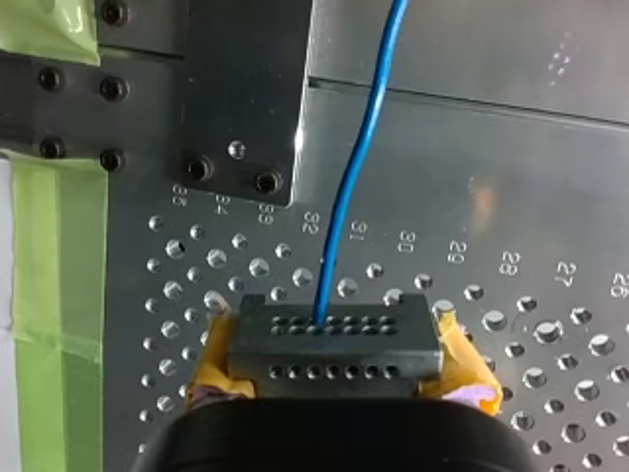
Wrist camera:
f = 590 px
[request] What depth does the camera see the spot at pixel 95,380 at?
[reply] Approx. 29.7 centimeters
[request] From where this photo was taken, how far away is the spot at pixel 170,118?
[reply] Approx. 24.9 centimeters
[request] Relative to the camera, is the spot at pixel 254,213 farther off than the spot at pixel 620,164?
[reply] Yep
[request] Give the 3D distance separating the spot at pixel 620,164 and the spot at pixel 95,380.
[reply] Approx. 25.4 centimeters
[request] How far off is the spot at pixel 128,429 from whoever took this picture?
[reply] Approx. 30.0 centimeters
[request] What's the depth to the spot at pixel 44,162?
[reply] Approx. 27.0 centimeters
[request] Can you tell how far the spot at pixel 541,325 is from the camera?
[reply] Approx. 22.9 centimeters
